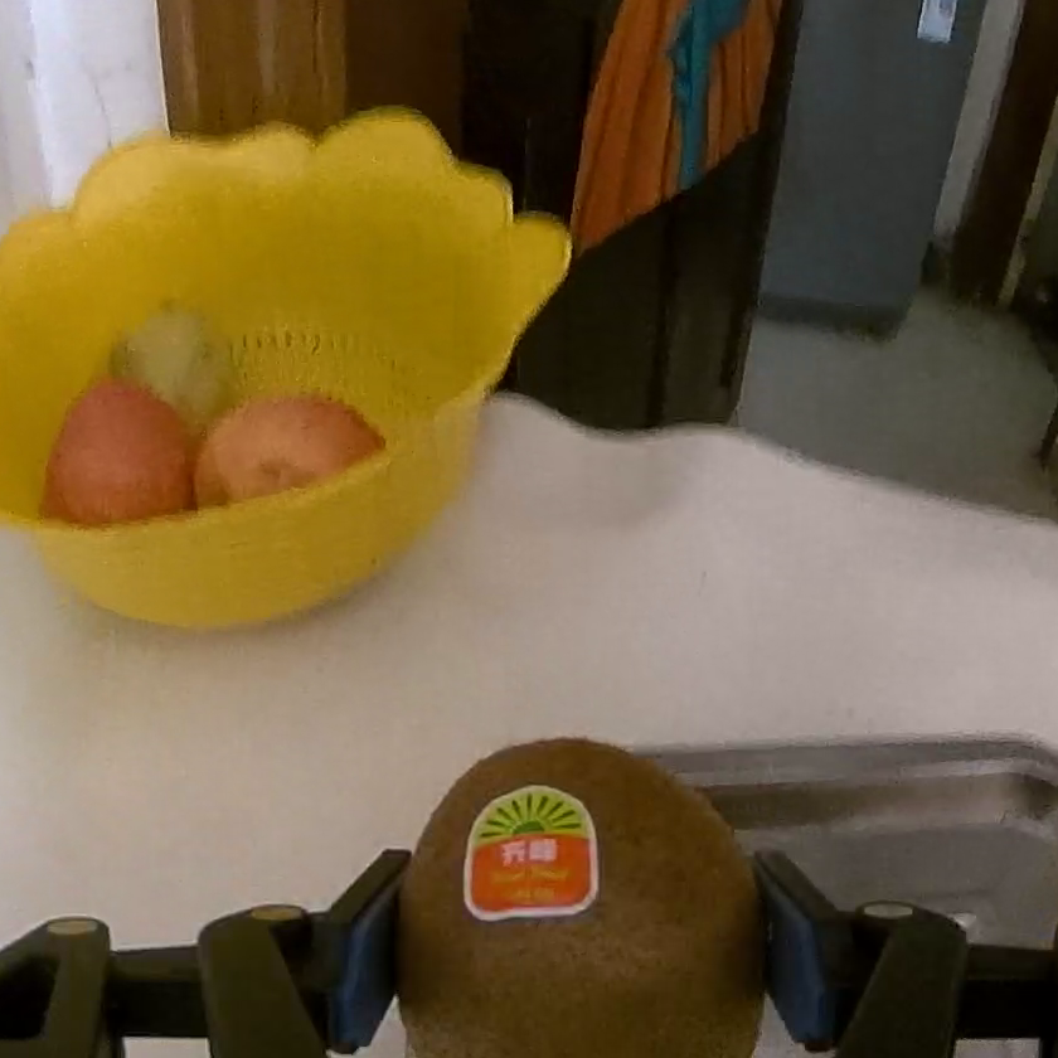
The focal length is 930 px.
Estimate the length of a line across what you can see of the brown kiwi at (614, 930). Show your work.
Actual span ≈ 4.9 cm
Edges: (399, 929), (762, 931)
Span in pixels = sqrt((762 - 399)^2 + (931 - 929)^2) = 363 px
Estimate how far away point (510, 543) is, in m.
0.327
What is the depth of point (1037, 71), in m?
1.599
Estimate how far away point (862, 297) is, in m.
1.696
